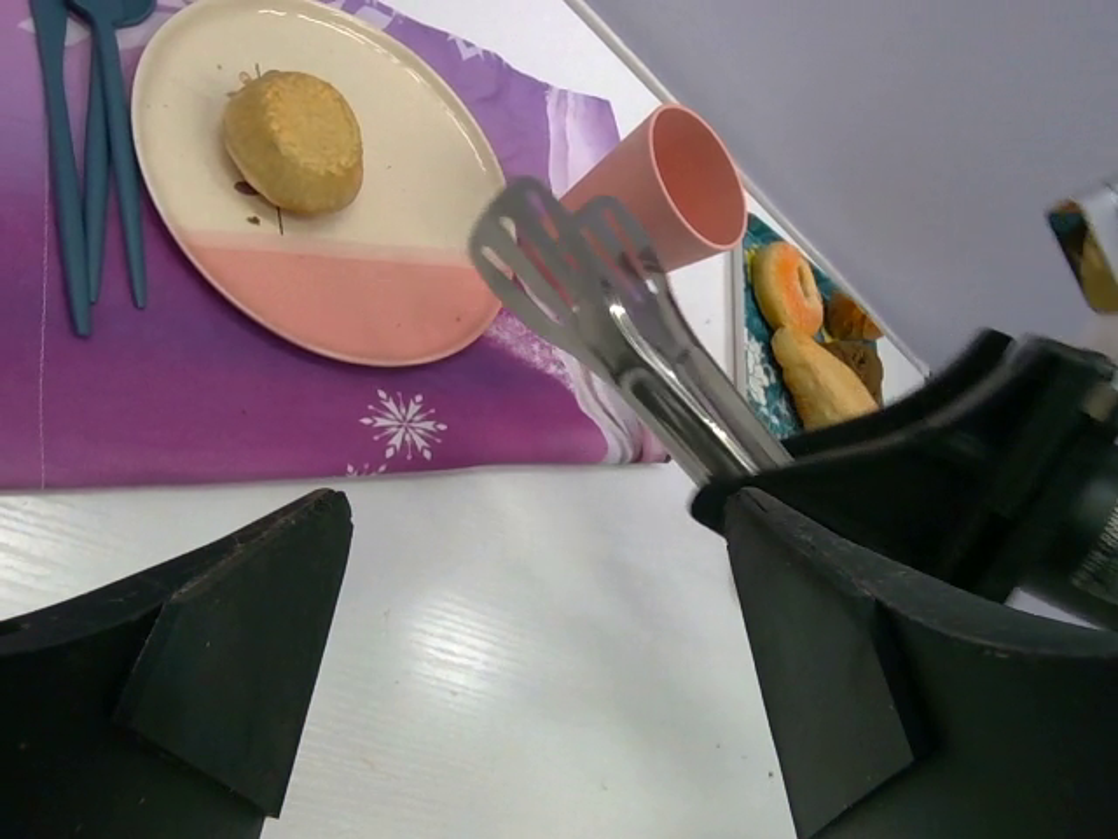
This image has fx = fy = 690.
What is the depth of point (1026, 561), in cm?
19.7
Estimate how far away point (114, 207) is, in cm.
28.5
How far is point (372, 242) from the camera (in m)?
0.362
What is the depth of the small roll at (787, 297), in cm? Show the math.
True span ~ 9.0 cm
Endpoints: (770, 244), (800, 333)
Span in pixels = sqrt((800 - 770)**2 + (333 - 244)**2) = 94 px
Depth = focal length * true span / span in pixels = 690 * 9.0 / 94 = 66.1 cm
